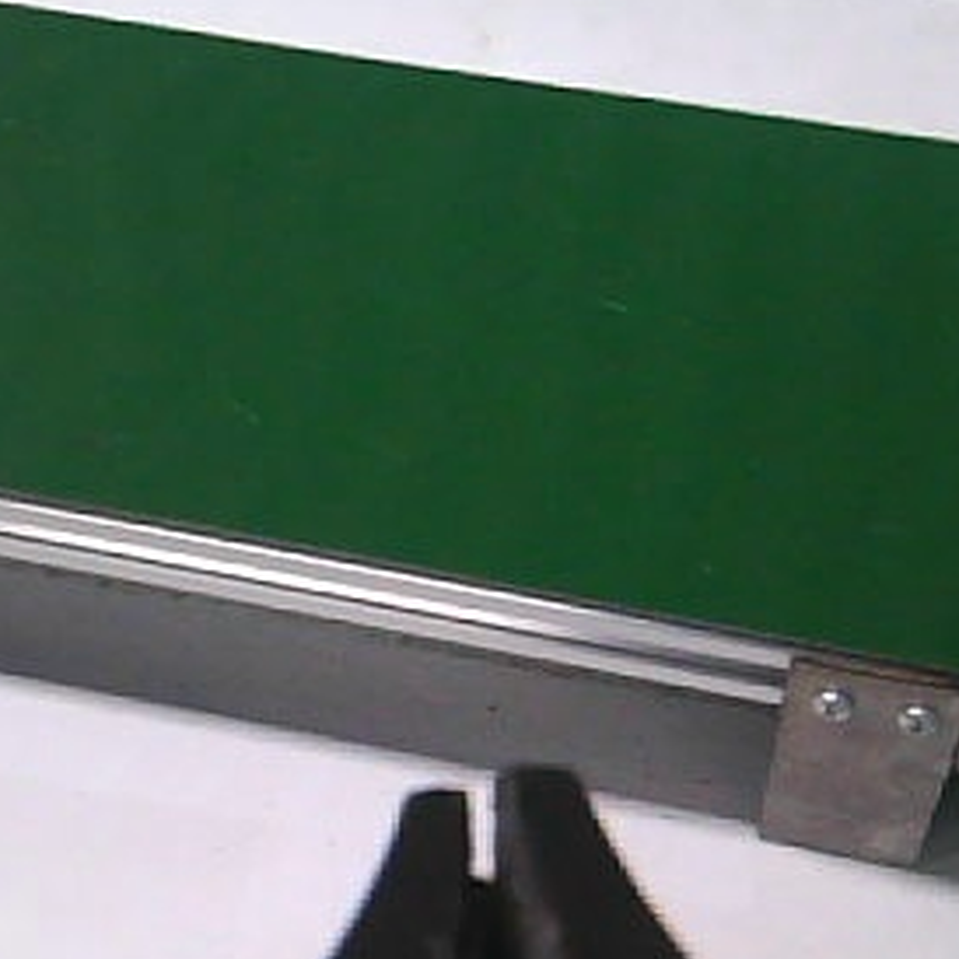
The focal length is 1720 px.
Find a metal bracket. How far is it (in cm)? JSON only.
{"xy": [873, 736], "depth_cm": 32.5}
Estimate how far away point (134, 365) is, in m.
0.361
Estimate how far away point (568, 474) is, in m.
0.343
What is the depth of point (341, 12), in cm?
54.4
